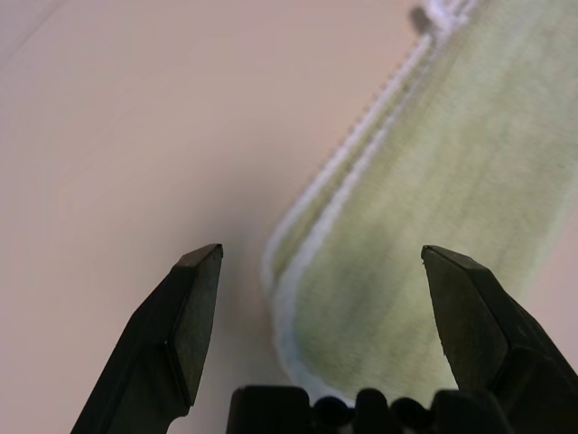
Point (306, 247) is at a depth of 197 mm.
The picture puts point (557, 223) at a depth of 186 mm.
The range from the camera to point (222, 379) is 185 mm.
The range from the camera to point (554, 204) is 188 mm.
